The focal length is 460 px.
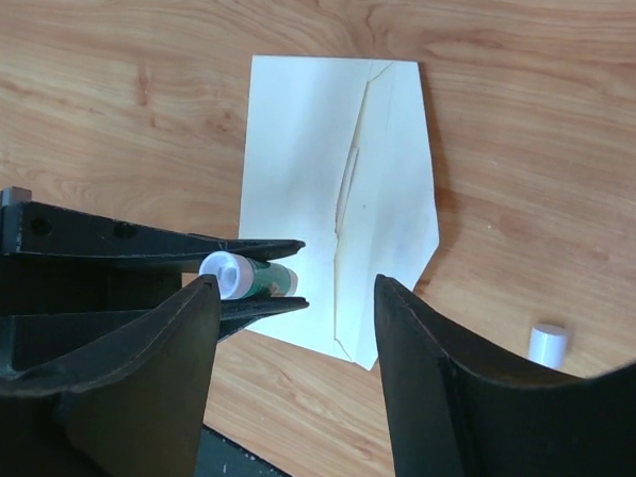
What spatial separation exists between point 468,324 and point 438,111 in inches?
5.68

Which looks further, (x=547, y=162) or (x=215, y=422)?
(x=215, y=422)

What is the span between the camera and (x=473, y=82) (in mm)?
289

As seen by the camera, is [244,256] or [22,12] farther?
[22,12]

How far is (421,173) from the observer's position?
306 millimetres

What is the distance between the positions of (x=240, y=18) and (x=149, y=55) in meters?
0.09

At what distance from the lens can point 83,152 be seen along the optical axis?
0.43 meters

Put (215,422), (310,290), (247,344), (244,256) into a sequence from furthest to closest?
(215,422), (247,344), (310,290), (244,256)

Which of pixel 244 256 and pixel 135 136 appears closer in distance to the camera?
pixel 244 256

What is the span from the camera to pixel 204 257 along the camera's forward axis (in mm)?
201

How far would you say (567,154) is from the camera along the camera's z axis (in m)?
0.28

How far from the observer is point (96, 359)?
0.257ft

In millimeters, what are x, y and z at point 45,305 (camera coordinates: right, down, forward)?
(-108, 26, 175)

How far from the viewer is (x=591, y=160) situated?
272mm

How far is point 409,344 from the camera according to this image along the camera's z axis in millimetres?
97

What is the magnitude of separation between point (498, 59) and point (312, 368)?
0.852ft

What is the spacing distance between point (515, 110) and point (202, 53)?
23.8cm

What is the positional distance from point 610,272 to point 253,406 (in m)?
0.29

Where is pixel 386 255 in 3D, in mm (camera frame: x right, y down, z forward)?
(48, 12, 331)

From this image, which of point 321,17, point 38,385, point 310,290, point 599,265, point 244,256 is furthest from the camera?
point 310,290

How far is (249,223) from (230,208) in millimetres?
22

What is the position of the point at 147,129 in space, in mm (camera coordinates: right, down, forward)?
(-152, -97, 397)

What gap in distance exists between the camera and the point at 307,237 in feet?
1.16
